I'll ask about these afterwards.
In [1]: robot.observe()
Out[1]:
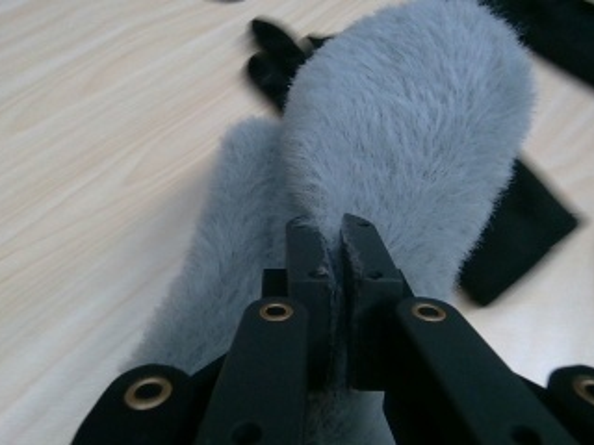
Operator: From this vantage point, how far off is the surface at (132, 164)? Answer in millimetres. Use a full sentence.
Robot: In this image, the depth of the surface at (132, 164) is roughly 209 millimetres.
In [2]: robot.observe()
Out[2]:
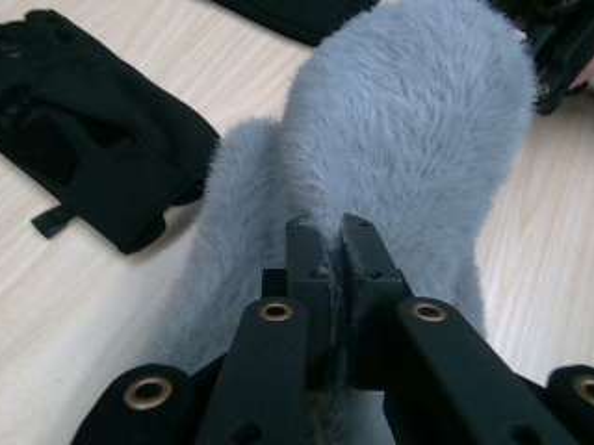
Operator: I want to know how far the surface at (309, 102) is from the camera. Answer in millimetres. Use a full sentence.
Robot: From the viewpoint of this photo, the surface at (309, 102) is 126 millimetres away.
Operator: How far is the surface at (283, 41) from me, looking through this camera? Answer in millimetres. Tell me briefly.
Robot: The surface at (283, 41) is at a depth of 302 millimetres.
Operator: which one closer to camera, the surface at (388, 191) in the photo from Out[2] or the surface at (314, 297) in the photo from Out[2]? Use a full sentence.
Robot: Depth-wise, of the surface at (388, 191) in the photo from Out[2] and the surface at (314, 297) in the photo from Out[2], the nearer is the surface at (314, 297) in the photo from Out[2].
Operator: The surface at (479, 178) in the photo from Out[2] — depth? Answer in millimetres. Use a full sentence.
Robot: As far as I can tell, the surface at (479, 178) in the photo from Out[2] is 136 millimetres from the camera.
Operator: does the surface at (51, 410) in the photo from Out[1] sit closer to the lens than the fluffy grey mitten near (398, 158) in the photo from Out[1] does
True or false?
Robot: false
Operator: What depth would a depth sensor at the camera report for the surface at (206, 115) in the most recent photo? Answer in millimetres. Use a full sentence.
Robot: The surface at (206, 115) in the most recent photo is at a depth of 257 millimetres.
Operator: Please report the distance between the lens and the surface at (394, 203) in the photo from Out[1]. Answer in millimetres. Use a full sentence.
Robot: The photo places the surface at (394, 203) in the photo from Out[1] at a depth of 122 millimetres.
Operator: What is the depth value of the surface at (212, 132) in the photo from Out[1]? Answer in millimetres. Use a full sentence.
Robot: The camera sees the surface at (212, 132) in the photo from Out[1] at a depth of 225 millimetres.
